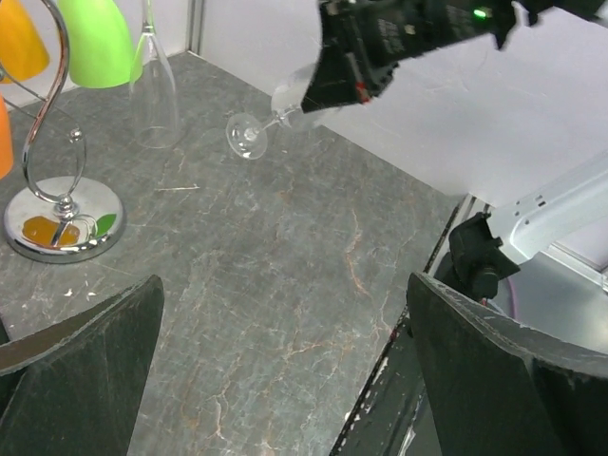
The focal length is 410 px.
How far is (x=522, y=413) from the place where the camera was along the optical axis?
0.08 m

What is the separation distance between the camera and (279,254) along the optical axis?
609mm

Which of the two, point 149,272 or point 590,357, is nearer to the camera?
point 590,357

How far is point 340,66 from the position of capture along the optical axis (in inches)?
15.46

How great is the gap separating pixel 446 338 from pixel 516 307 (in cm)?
64.0

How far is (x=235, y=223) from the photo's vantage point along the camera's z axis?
24.60 inches

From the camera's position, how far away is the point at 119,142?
68.0 centimetres

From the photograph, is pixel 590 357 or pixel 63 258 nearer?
pixel 590 357

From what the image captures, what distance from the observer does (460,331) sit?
0.338ft

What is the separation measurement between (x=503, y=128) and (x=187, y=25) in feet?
2.39

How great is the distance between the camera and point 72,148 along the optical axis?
0.64 meters

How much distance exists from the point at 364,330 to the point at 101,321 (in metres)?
0.49

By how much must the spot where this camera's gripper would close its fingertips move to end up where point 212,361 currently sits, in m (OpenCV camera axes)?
(-0.101, 0.136, 0.323)

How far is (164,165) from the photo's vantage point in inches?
26.41

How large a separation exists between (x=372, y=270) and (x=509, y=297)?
0.24 m

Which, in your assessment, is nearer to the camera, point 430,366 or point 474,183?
point 430,366

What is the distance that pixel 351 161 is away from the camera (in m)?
0.82

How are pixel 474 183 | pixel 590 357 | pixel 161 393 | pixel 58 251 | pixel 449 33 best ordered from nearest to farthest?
pixel 590 357
pixel 449 33
pixel 161 393
pixel 58 251
pixel 474 183

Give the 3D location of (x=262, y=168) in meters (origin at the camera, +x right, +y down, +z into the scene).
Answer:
(-0.074, -0.106, 0.734)

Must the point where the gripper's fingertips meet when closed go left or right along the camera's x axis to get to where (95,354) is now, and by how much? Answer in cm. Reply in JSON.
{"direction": "left", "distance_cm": 4.2}

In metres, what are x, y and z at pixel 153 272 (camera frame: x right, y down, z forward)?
(-0.196, 0.057, 0.529)

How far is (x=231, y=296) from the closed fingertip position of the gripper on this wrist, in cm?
40.4

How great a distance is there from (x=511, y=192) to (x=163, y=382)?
706mm

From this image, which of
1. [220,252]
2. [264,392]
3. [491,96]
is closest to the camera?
[264,392]

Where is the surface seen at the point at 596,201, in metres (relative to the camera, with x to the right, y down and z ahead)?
(0.326, -0.029, 0.463)

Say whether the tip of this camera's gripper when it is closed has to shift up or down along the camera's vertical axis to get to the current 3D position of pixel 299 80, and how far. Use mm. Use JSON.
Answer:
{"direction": "up", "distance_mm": 182}

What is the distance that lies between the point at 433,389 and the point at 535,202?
0.46 m
